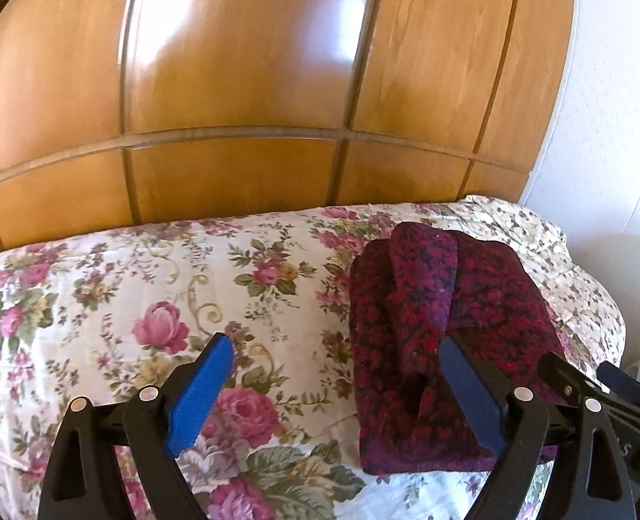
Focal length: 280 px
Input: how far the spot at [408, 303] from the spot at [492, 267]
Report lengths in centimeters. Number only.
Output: 11.0
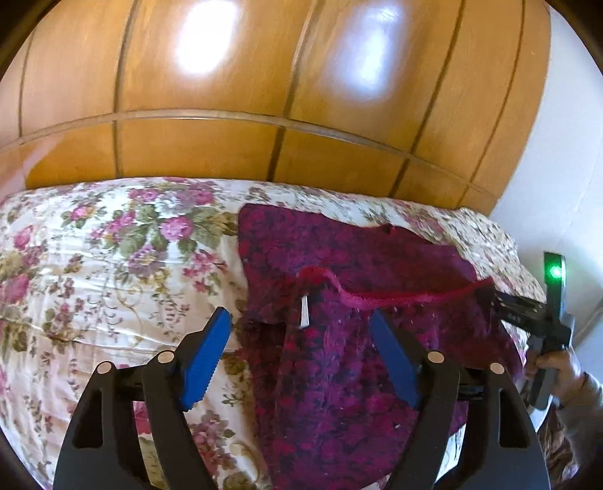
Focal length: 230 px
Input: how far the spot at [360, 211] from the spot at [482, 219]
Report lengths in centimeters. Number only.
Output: 66.3
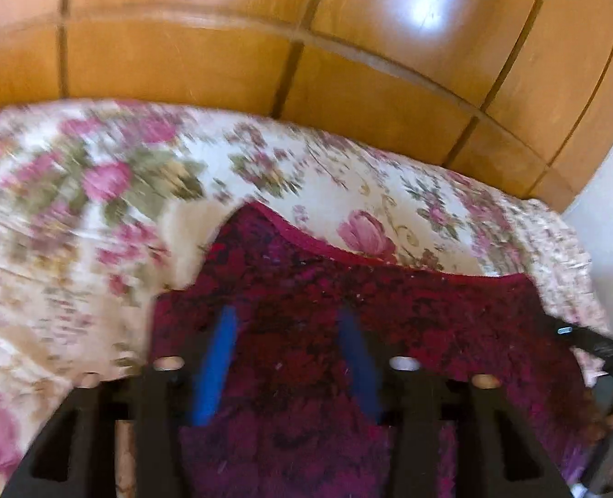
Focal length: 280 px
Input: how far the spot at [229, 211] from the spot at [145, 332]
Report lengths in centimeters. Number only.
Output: 12.6
